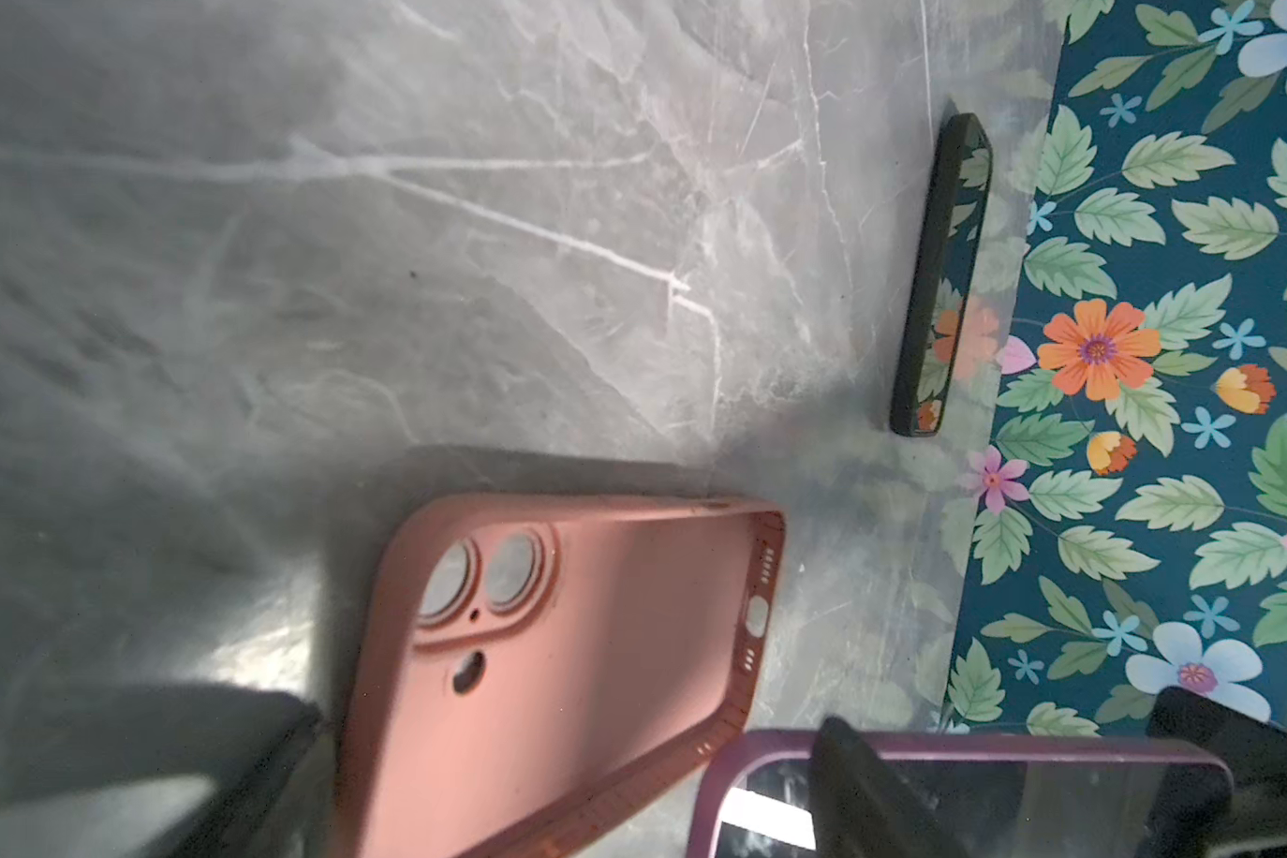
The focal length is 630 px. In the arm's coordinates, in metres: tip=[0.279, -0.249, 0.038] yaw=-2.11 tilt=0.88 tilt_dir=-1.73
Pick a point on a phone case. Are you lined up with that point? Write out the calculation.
Phone case: pixel (539, 684)
Spot straight below the gripper: (450, 681)
Error right in the image ≈ 0.023 m
Error up in the image ≈ -0.012 m
Image right, in the arm's axes = (cos(yaw), sin(yaw)) = (cos(-2.11), sin(-2.11)) = (-0.513, -0.858)
Image up, in the arm's axes = (-sin(yaw), cos(yaw)) = (0.858, -0.513)
Move = error right × image right + error up × image up = 0.023 × (-0.513, -0.858) + (-0.012) × (0.858, -0.513) = (-0.022, -0.014) m
New position = tip + move = (0.279, -0.249) + (-0.022, -0.014) = (0.257, -0.263) m
Distance to move = √((-0.022)² + (-0.014)²) = 0.026 m
Lined up (within 0.02 m)? 0.026 ≥ 0.02, so no
